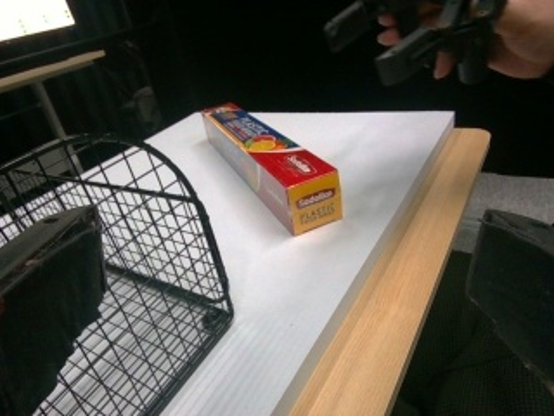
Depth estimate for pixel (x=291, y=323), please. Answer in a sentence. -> That's 10.5 inches.
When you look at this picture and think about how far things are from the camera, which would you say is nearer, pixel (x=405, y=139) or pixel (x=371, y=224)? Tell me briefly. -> Going with pixel (x=371, y=224).
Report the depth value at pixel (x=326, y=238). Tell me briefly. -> About 13.6 inches from the camera.
